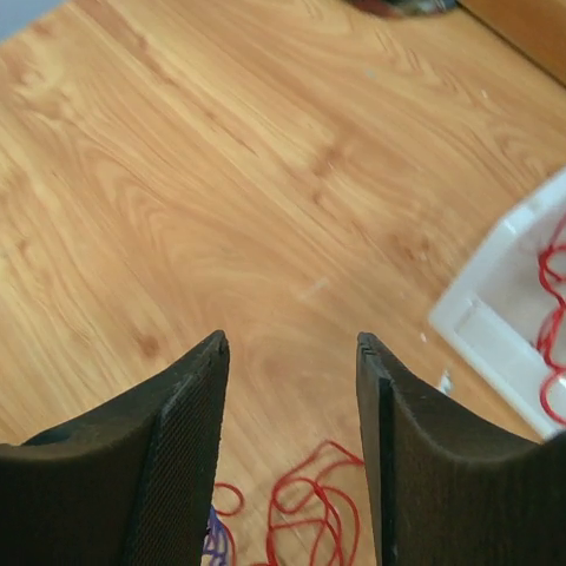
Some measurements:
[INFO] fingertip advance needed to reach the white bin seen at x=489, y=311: 0.062 m
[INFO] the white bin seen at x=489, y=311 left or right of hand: right
